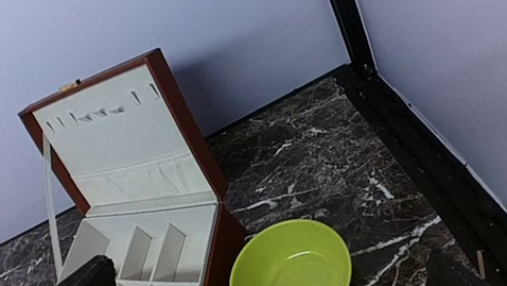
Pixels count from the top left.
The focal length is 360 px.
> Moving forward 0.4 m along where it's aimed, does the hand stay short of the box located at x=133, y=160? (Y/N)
N
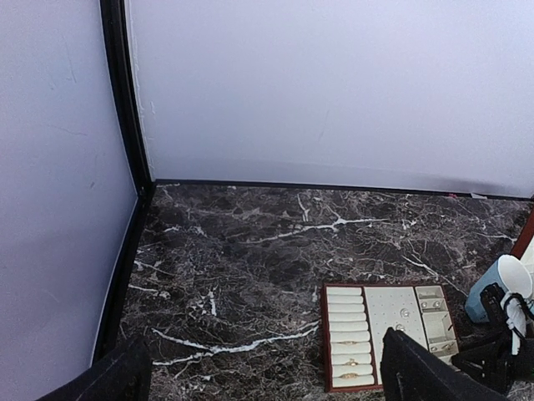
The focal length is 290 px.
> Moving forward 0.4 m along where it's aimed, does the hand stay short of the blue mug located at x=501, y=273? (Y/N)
N
